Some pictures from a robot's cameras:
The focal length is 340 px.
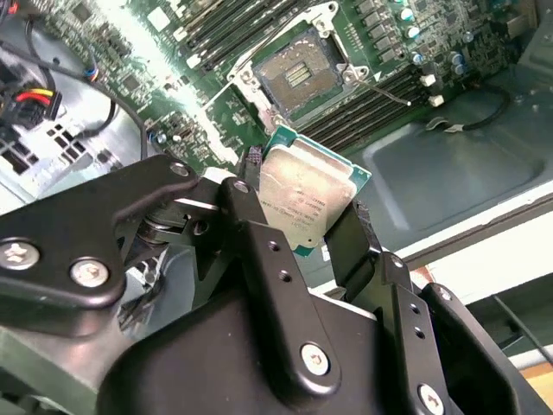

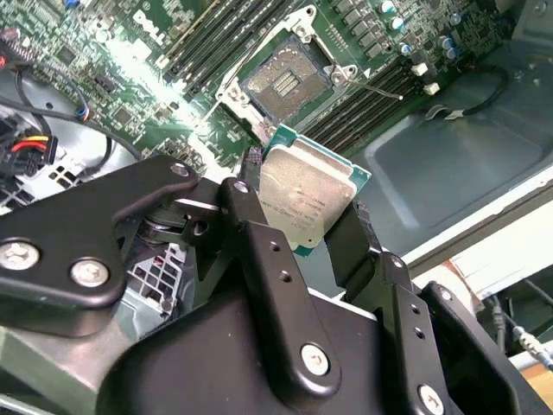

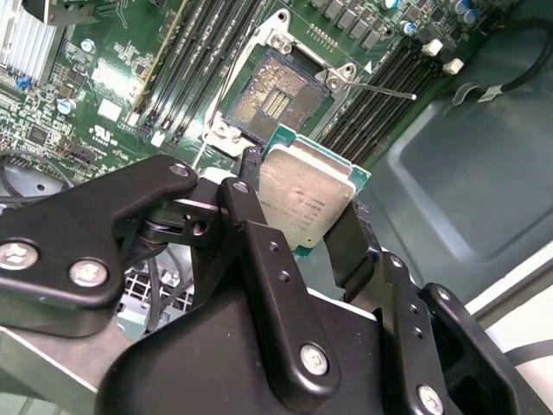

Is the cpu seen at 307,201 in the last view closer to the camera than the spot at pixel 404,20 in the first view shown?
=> Yes.
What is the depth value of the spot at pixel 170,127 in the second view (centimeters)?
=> 29.8 centimetres.
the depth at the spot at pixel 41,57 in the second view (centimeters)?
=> 26.3 centimetres.
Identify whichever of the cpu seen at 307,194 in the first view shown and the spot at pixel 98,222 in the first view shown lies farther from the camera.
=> The cpu seen at 307,194 in the first view shown.
